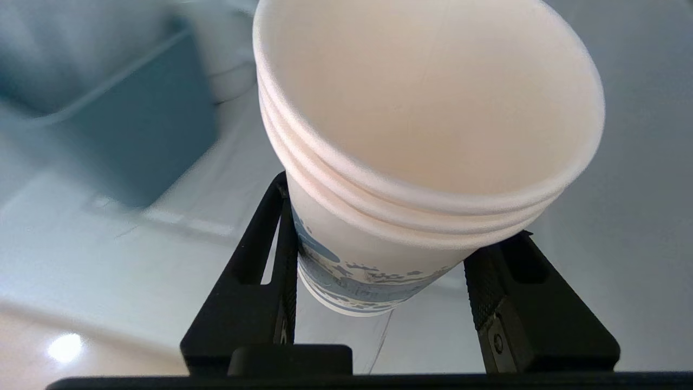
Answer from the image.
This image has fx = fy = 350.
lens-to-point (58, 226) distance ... 8 inches
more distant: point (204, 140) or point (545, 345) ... point (204, 140)
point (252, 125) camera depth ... 9 inches
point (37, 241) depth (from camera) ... 8 inches
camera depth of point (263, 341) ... 3 inches
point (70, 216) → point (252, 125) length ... 5 inches
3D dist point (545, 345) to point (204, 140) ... 8 inches
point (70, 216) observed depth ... 8 inches
